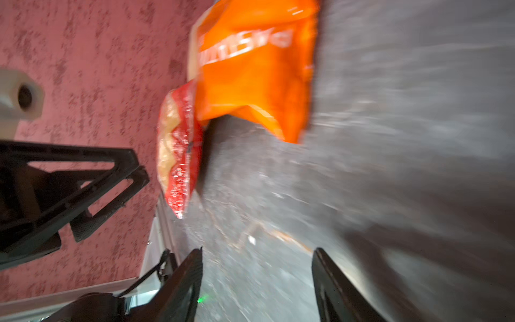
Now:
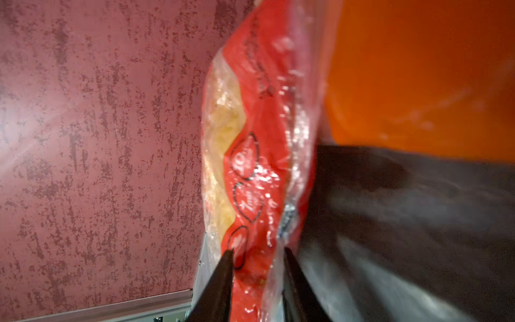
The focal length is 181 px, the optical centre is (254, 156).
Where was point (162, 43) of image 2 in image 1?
[132, 78]
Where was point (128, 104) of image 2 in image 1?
[102, 114]
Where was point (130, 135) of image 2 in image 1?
[100, 136]
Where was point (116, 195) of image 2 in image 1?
hidden
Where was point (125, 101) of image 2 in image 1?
[100, 112]
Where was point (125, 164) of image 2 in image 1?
hidden
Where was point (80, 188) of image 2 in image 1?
hidden
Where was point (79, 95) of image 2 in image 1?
[66, 106]
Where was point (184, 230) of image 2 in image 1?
[136, 216]
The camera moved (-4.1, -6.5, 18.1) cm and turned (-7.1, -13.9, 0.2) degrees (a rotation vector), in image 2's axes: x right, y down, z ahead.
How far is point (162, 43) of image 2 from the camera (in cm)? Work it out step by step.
Match in image 1: (132, 78)
Lens distortion: small, but non-square pixels can throw off triangulation
Depth ≈ 26.3 cm
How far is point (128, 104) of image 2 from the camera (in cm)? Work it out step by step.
Match in image 1: (102, 114)
Lens distortion: small
Corrected for the turn = (102, 114) rotated by (7.1, 13.9, -0.2) degrees = (162, 98)
Shift in x = 162 − 128 = 34 px
Pixels from centre = 162 − 254 = -92 px
Depth = (focal length × move right − pixels from centre × move ahead) / shift = (181 × (-4.1) − (-92) × 18.1) / 34 = (-742.1 − (-1665.2)) / 34 = 923.1 / 34 = 27.2 cm
